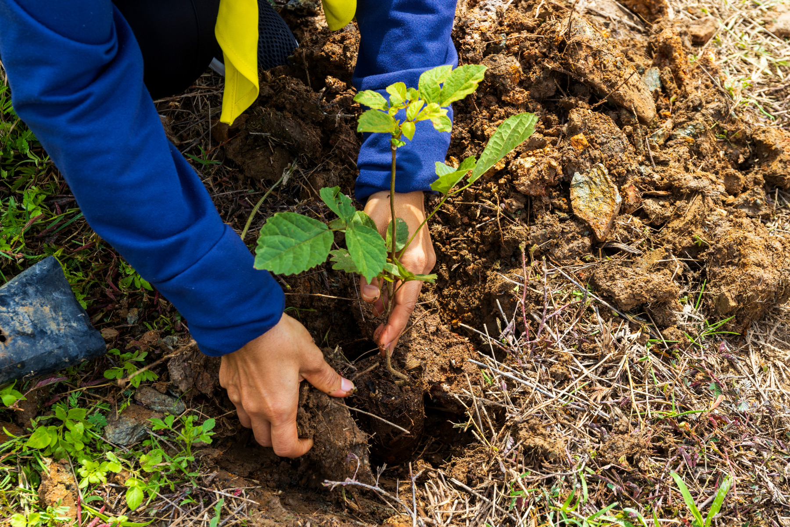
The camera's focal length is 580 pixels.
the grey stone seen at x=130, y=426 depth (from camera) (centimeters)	57.2
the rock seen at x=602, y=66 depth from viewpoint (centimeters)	70.9
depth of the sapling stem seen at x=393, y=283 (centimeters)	58.5
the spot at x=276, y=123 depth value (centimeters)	69.6
